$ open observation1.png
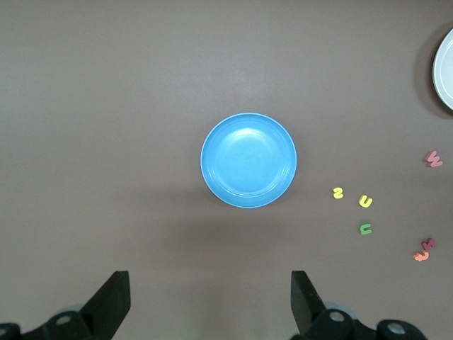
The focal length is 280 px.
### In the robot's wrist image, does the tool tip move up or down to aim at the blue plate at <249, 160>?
up

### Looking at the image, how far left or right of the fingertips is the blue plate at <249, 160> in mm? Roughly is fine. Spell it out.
right: fifty-four millimetres

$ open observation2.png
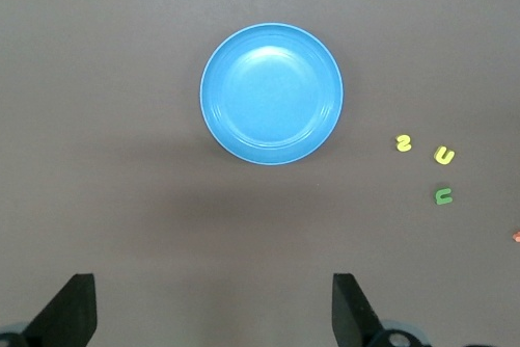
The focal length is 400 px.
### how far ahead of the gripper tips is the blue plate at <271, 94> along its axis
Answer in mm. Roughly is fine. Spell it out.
four hundred nineteen millimetres

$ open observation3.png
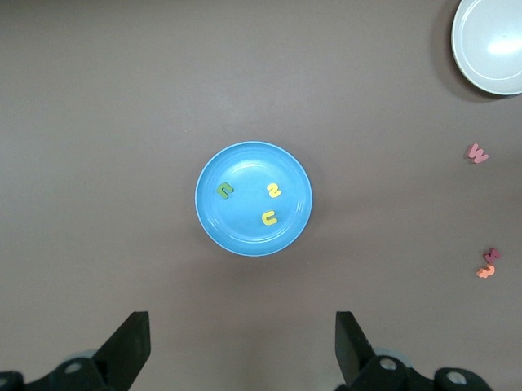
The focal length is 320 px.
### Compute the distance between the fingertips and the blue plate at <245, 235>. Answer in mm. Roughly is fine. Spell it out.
three hundred ninety-six millimetres

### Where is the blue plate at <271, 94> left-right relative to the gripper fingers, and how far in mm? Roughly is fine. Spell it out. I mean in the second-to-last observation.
right: fifty-three millimetres

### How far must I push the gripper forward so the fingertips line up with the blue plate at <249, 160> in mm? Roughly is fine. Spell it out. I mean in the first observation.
four hundred twenty-four millimetres

